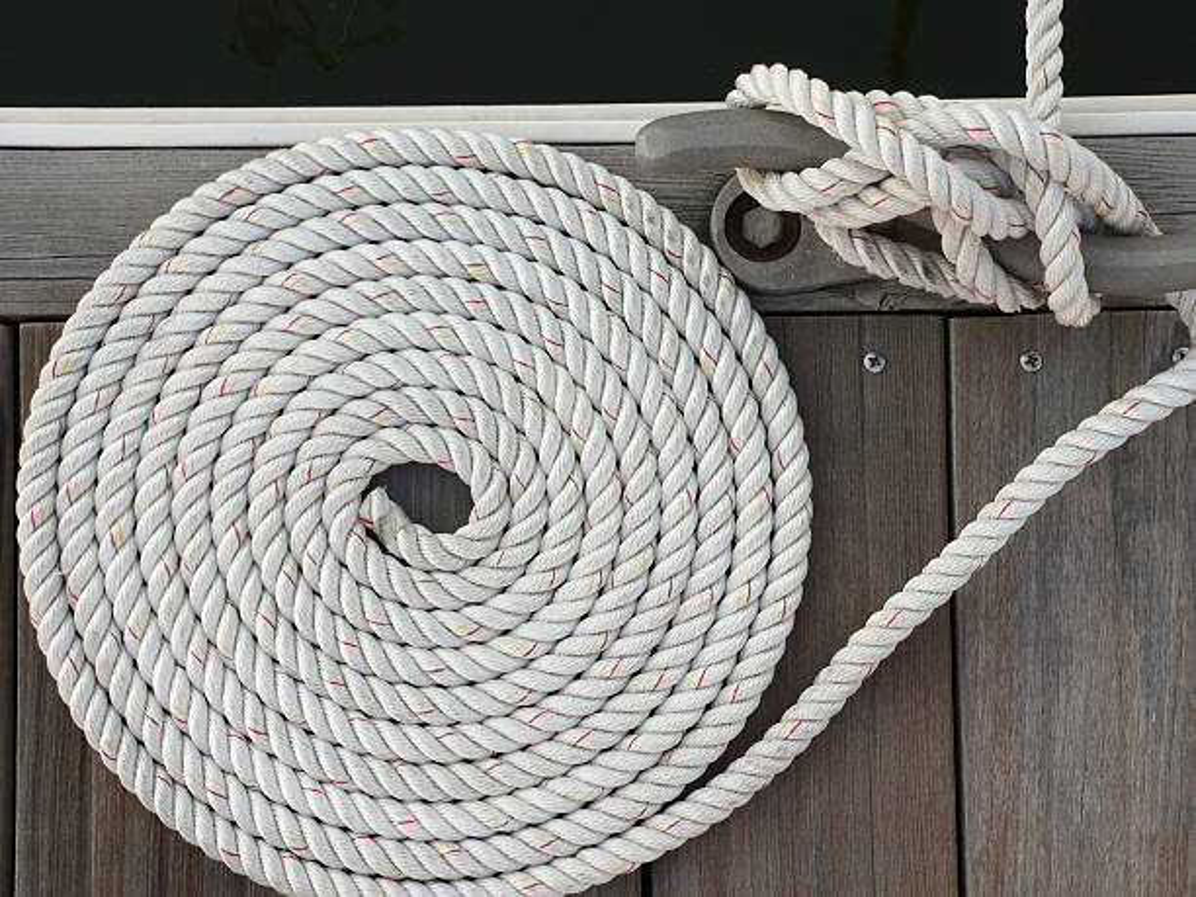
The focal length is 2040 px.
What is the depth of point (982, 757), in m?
1.01
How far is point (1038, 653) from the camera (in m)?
1.01
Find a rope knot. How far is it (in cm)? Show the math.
Position in the image: (946, 190)
Endpoints: (727, 100), (1153, 229)
Size in the image = sqrt((1153 - 727)^2 + (229 - 100)^2) = 445 px
Real size ≈ 20.0 cm
Depth = focal length * real size / size in the image = 2040 * 20.0 / 445 = 91.7 cm
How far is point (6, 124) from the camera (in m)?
1.03
